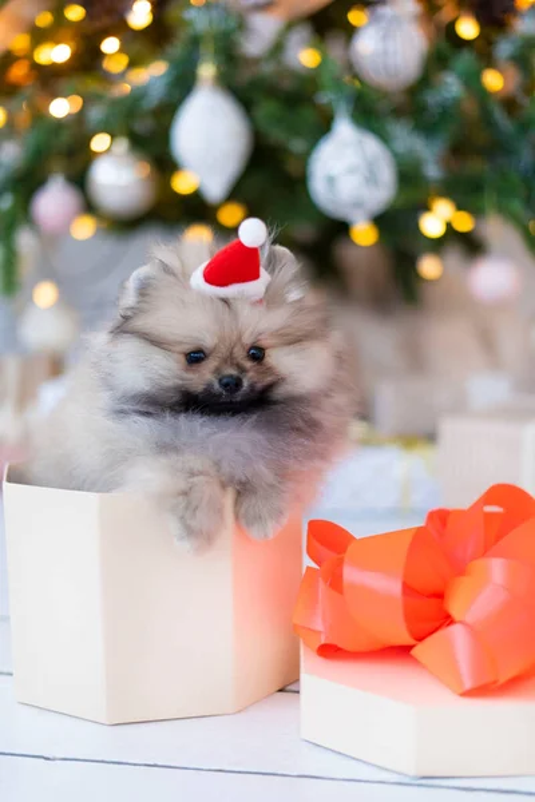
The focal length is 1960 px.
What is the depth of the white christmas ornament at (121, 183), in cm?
184.7
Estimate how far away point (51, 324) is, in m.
2.181
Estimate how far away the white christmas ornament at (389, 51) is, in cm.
158.5
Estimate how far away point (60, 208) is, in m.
1.895
